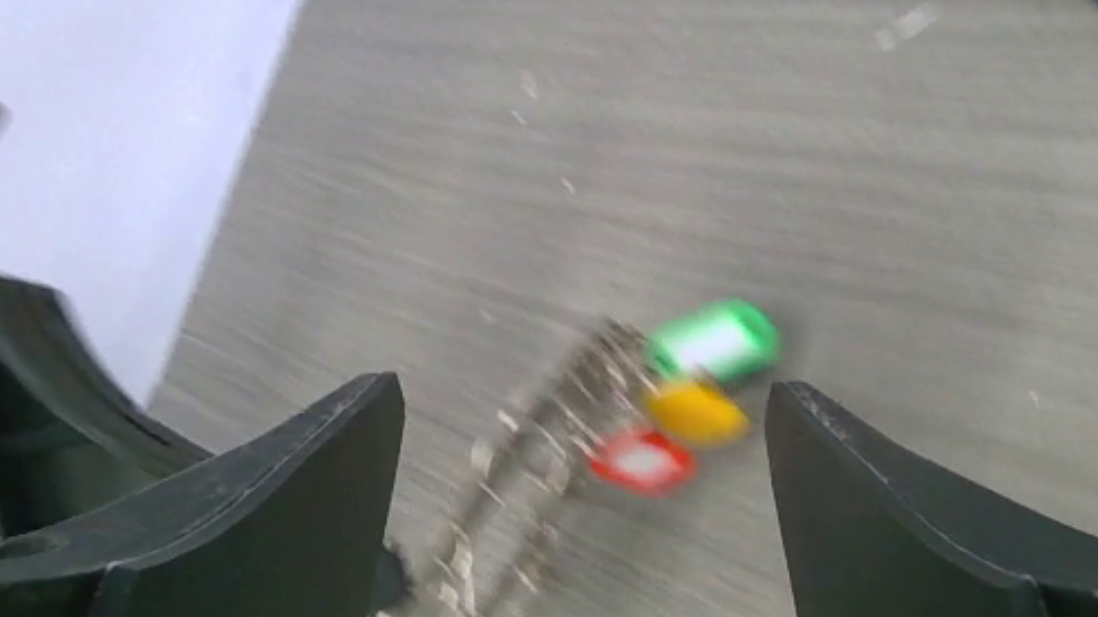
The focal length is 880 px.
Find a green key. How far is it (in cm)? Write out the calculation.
Position in the image: (727, 340)
Edge pixels: (698, 311), (727, 382)
Size in pixels = sqrt((727 - 698)**2 + (382 - 311)**2) = 77 px
Actual size ~ 2.7 cm
Depth = focal length * actual size / size in pixels = 880 * 2.7 / 77 = 30.9 cm
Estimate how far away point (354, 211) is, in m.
0.495
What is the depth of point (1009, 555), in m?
0.075
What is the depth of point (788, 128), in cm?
34.4
